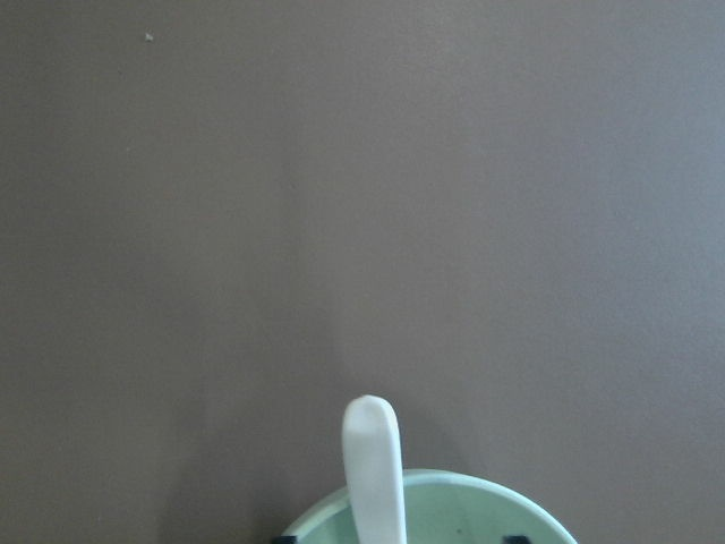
Measure the spot at pixel x=37, y=227 to the spot at pixel x=538, y=278, straight line. I need it in centimeters. Roughly is fine. Answer: 21 centimetres
Guess how far the spot at pixel x=514, y=31 is from the lens. I need it in centimeters. Roughly is fine. Answer: 25 centimetres
Does the gap between the lens and the spot at pixel x=37, y=227 exceed 50 centimetres? (Y/N) Answer: N
Which is closer to where the photo was taken from, the spot at pixel x=151, y=441 or the spot at pixel x=698, y=270? Answer: The spot at pixel x=151, y=441
For the log: distance between the spot at pixel x=514, y=31 and the spot at pixel x=698, y=270 (centimeters)? Roughly is fine. Answer: 15 centimetres
If I drew a straight line from the spot at pixel x=501, y=268 to the spot at pixel x=151, y=441, how long would it be (centimeters)? Roughly is fine. Answer: 17 centimetres
What's the depth of the spot at pixel x=620, y=408 in this frame (centimeters)? Roughly is fine. Answer: 24 centimetres
Find the distance between the spot at pixel x=538, y=278 and the camera. I need it in centimeters. Roughly is fine. Answer: 24 centimetres
